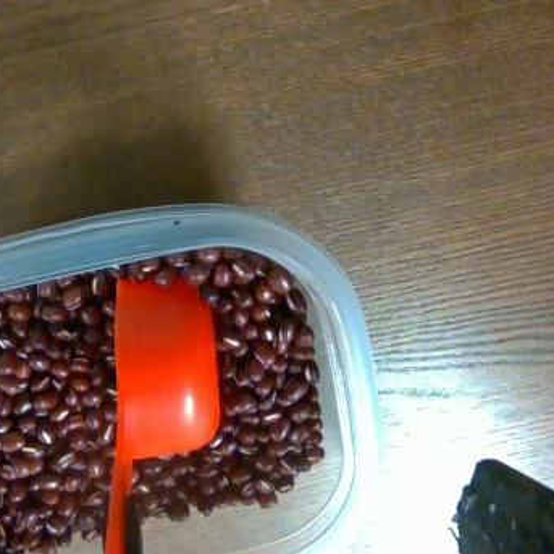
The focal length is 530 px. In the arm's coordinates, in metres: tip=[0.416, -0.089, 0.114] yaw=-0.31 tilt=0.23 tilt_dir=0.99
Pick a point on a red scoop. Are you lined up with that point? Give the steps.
Red scoop: pixel (167, 380)
Where the gripper would land: (206, 368)
Gap right in the picture ≈ -0.011 m
Gap up in the picture ≈ -0.002 m
Picture right, in the arm's axes = (cos(yaw), sin(yaw)) = (cos(-0.31), sin(-0.31)) = (0.952, -0.305)
Picture up, in the arm's axes = (-sin(yaw), cos(yaw)) = (0.305, 0.952)
Move = gap right × picture right + gap up × picture up = -0.011 × (0.952, -0.305) + (-0.002) × (0.305, 0.952) = (-0.011, 0.001) m
New position = tip + move = (0.416, -0.089) + (-0.011, 0.001) = (0.405, -0.088) m
Distance to move = √((-0.011)² + 0.001²) = 0.011 m
Lined up (within 0.02 m)? 0.011 < 0.02, so yes
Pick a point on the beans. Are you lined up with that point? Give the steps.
Beans: pixel (13, 402)
Where the gripper would land: (206, 368)
Gap right in the picture ≈ -0.061 m
Gap up in the picture ≈ -0.016 m
Picture right, in the arm's axes = (cos(yaw), sin(yaw)) = (cos(-0.31), sin(-0.31)) = (0.952, -0.305)
Picture up, in the arm's axes = (-sin(yaw), cos(yaw)) = (0.305, 0.952)
Move = gap right × picture right + gap up × picture up = -0.061 × (0.952, -0.305) + (-0.016) × (0.305, 0.952) = (-0.063, 0.003) m
New position = tip + move = (0.416, -0.089) + (-0.063, 0.003) = (0.353, -0.086) m
Distance to move = √((-0.063)² + 0.003²) = 0.063 m
Lined up (within 0.02 m)? 0.063 ≥ 0.02, so no
